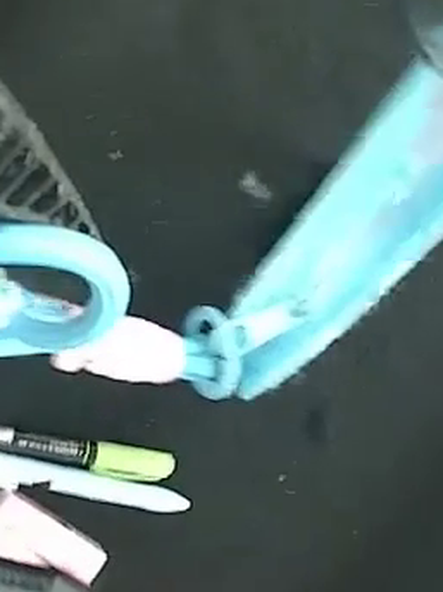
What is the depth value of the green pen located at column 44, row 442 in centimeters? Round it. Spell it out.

Thirty-six centimetres

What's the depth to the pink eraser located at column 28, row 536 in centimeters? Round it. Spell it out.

Thirty-six centimetres

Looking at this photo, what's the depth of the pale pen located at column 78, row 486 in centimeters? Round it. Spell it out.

Thirty-six centimetres

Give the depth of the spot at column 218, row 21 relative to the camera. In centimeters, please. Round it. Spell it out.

Thirty-seven centimetres

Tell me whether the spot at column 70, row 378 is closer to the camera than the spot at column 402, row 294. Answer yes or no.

Yes

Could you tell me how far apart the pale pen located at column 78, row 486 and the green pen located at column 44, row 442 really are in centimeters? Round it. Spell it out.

Three centimetres

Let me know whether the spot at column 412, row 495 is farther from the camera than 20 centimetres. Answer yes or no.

Yes

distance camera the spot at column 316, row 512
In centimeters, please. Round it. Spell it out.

Forty-two centimetres

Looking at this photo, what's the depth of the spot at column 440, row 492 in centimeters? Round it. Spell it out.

Forty-five centimetres

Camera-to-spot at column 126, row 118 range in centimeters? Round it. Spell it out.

Thirty-six centimetres

